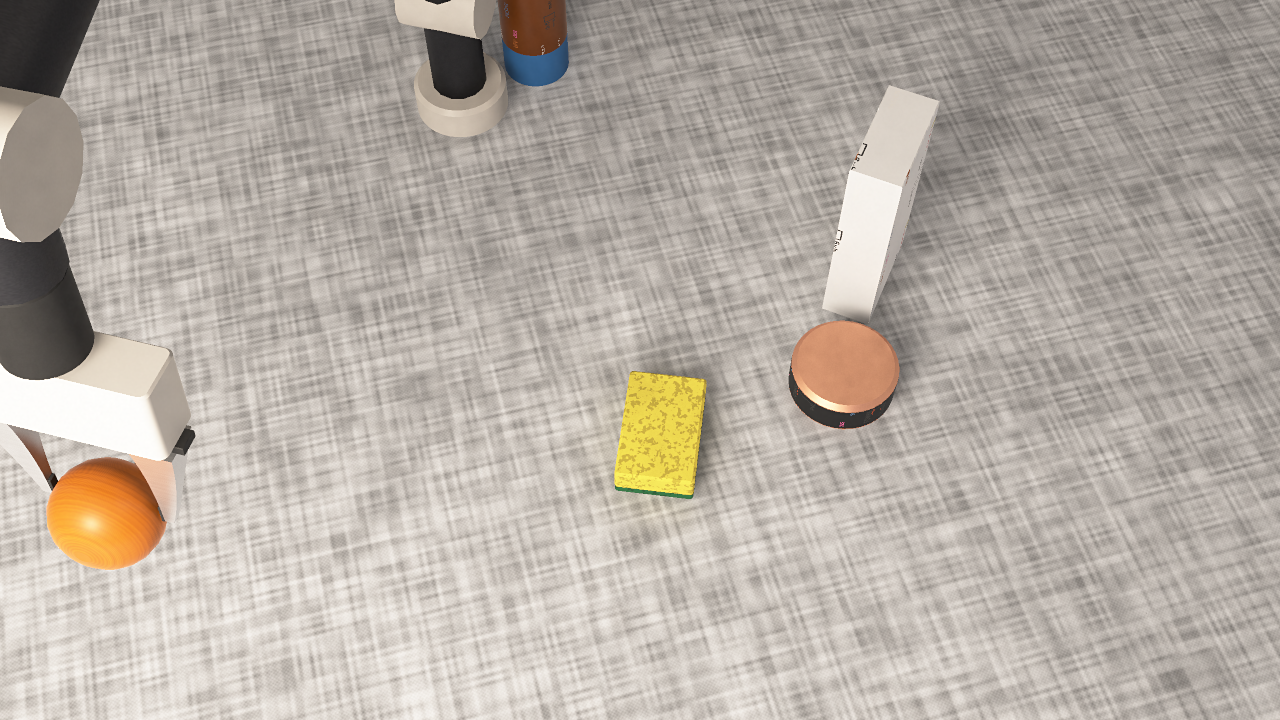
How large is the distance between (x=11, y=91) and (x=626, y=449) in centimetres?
59.2

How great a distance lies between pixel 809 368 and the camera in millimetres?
1130

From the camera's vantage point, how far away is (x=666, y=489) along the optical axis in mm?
1099

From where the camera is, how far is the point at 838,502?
43.61 inches

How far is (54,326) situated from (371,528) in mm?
452

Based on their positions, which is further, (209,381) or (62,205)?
(209,381)

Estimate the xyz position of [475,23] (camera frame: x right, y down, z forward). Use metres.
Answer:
(-0.135, -0.276, 1.183)

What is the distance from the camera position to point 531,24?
1264mm

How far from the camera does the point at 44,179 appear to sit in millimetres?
607

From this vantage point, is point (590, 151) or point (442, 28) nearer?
point (442, 28)

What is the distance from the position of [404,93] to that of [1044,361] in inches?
24.34

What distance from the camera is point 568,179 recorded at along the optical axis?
1.27 m

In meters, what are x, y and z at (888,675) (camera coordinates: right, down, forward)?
(0.179, 0.227, 1.035)

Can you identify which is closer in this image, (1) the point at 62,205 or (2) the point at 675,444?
(1) the point at 62,205

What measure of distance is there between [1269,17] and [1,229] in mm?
1203

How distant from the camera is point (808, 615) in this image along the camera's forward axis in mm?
1059

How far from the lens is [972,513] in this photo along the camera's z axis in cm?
110.3
